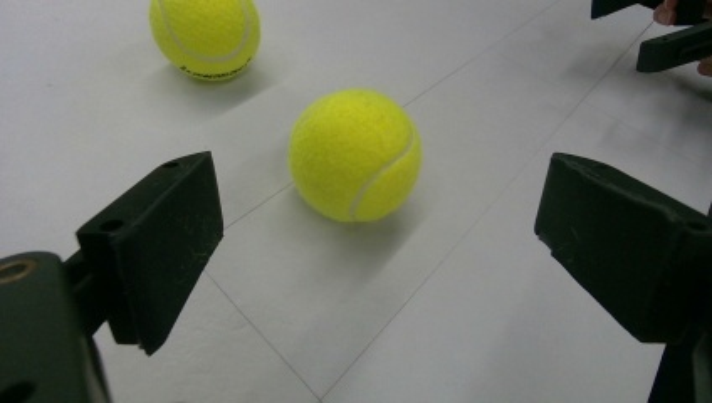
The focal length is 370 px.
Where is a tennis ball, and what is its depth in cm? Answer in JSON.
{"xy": [355, 141], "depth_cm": 15.4}
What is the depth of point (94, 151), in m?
0.208
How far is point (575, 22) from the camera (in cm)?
39.1
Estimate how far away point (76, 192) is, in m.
0.191
